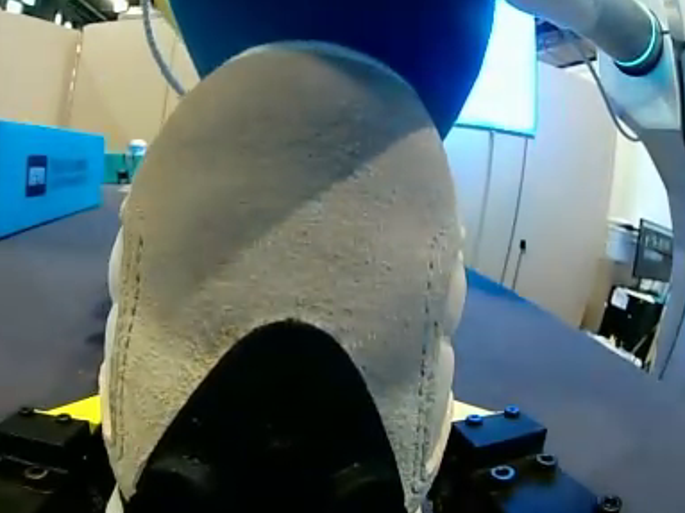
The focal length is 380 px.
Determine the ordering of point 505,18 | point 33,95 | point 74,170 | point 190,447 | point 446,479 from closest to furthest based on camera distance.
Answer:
point 190,447, point 446,479, point 74,170, point 505,18, point 33,95

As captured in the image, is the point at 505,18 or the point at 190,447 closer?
the point at 190,447

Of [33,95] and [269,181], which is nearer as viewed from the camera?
[269,181]

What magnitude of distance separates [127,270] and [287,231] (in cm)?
3.5

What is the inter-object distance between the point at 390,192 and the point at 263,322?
0.036m

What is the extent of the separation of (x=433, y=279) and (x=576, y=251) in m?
2.831

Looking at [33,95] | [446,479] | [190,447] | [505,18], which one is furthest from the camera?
[33,95]

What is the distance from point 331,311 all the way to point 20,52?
2891 mm

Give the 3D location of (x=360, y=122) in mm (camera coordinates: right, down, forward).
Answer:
(4, -27, 74)

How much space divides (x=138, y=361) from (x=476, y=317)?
32.8 cm

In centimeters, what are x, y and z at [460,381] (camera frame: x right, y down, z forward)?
(7.5, 7.6, 21.7)

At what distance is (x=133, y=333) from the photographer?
0.068 m

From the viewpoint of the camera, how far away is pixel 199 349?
0.067 meters

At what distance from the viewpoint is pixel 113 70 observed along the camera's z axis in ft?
6.782

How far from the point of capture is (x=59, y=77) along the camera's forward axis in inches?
77.46

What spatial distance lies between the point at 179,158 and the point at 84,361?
0.150 meters

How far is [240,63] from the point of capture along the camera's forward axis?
0.231ft

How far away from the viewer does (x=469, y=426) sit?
3.62 inches

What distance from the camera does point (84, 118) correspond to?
2.128m

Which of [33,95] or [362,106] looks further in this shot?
[33,95]

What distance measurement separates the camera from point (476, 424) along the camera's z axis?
92 mm

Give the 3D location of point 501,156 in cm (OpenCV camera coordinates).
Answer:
(104.0, -62.0, 221.9)

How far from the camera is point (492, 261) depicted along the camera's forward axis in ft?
7.724
